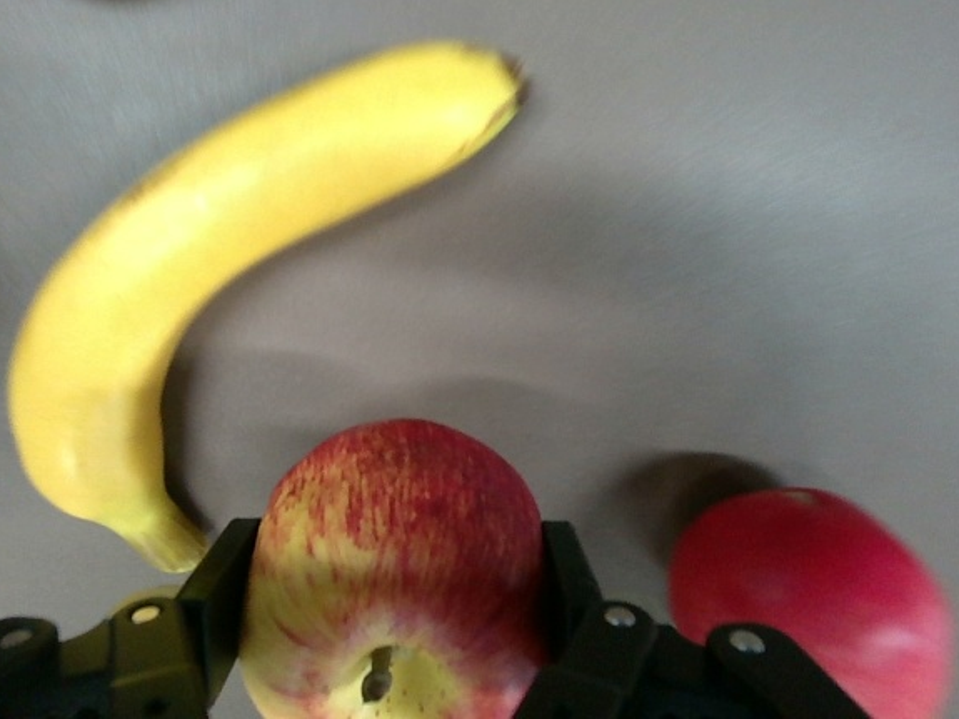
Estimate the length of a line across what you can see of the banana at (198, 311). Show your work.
Physical size ≈ 15.9 cm
Endpoints: (60, 507), (381, 54)
Apparent size = √((381 - 60)² + (507 - 54)²) = 555 px
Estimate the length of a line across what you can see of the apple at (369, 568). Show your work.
Physical size ≈ 6.1 cm
Endpoints: (251, 568), (542, 568)
Apparent size = 542 - 251 = 291 px
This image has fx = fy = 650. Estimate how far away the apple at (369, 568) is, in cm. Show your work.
Distance = focal length · physical size / apparent size = 650 · 6.1 / 291 = 13.6 cm
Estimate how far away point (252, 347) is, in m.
0.210
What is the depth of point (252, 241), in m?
0.166
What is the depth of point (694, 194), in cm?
20.6
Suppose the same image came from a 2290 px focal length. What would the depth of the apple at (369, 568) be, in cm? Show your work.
Distance = focal length · physical size / apparent size = 2290 · 6.1 / 291 = 48.0 cm
